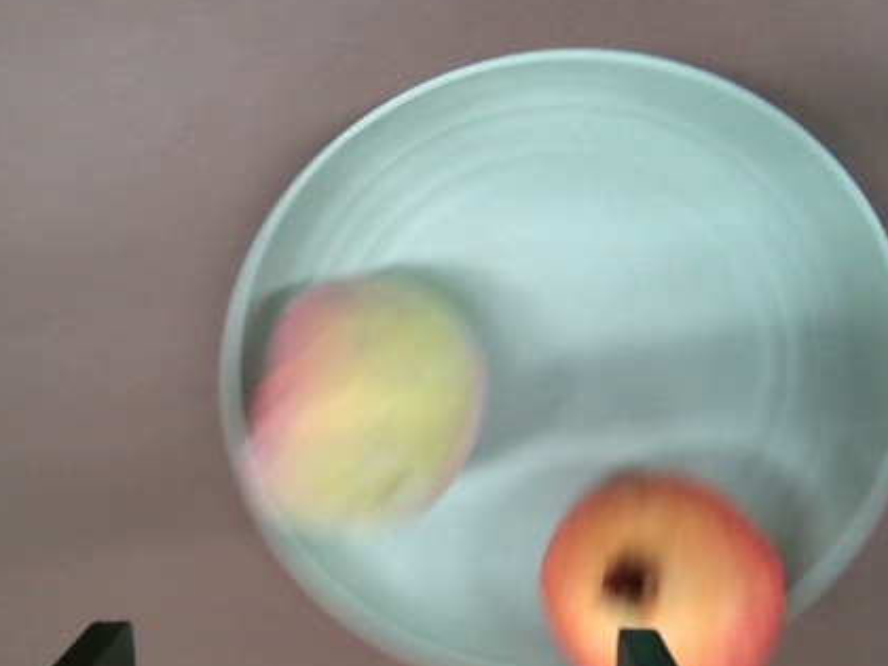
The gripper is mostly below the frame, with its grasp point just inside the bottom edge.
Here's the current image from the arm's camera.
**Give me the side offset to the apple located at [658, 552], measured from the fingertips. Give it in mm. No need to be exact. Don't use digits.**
Seventy-seven millimetres to the right

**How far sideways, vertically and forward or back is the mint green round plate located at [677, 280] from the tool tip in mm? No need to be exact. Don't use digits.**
Ninety-four millimetres to the right, sixty-eight millimetres up and one hundred twenty-two millimetres forward

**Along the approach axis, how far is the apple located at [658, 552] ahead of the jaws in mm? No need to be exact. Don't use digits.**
Seventy-seven millimetres

